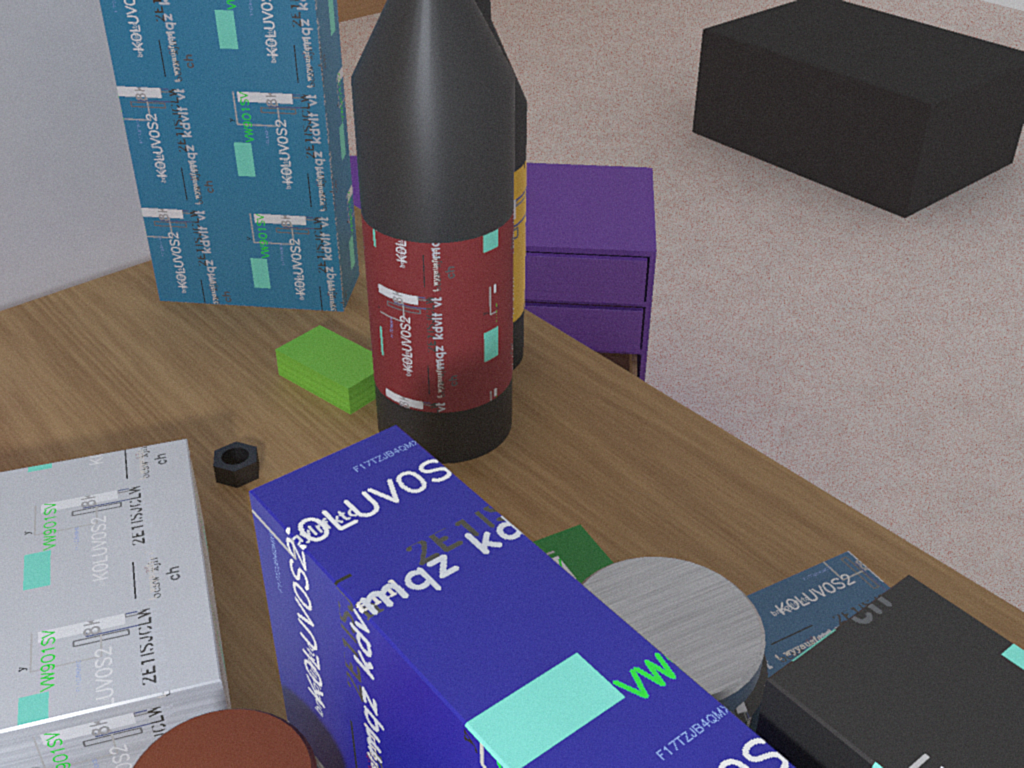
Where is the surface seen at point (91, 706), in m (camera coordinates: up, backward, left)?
(-0.136, -0.476, 0.177)

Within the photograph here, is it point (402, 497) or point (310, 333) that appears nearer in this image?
point (402, 497)

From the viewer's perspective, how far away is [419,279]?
63.1 centimetres

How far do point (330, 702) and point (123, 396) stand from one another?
0.42m

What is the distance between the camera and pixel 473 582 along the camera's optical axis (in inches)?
13.92

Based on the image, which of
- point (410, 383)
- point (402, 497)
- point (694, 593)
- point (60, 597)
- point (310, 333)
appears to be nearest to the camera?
point (402, 497)

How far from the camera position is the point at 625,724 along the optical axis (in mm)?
310

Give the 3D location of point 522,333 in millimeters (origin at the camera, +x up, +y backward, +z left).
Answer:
(35, -789, -7)

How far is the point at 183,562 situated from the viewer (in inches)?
21.52

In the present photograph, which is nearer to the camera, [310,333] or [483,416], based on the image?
[483,416]

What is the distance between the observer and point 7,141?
895 millimetres

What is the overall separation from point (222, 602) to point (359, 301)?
31.6 centimetres

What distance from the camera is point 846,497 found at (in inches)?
80.65

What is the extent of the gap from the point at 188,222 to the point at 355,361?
17.5cm

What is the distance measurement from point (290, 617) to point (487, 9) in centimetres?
40.2

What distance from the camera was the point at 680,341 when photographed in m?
2.47

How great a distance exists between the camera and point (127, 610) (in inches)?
20.51
